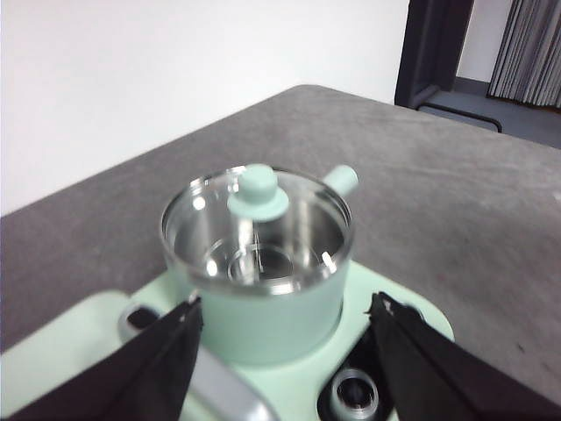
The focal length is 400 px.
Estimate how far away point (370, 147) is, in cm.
75.0
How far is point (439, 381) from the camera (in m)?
0.08
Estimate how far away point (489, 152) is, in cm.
74.6
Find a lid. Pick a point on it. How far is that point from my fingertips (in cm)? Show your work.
Where the fingertips would meet: pixel (290, 306), depth ≈ 12.3 cm
Lid: pixel (264, 210), depth ≈ 30.8 cm
Ahead = object depth - fingertip depth = 30.8 - 12.3 = 18.5 cm
Right of the fingertips ≈ -1.9 cm
Down from the fingertips ≈ -3.0 cm
Total distance = √(ahead² + right² + down²) = √(18.5² + (-1.9)² + (-3.0)²) = 18.8 cm
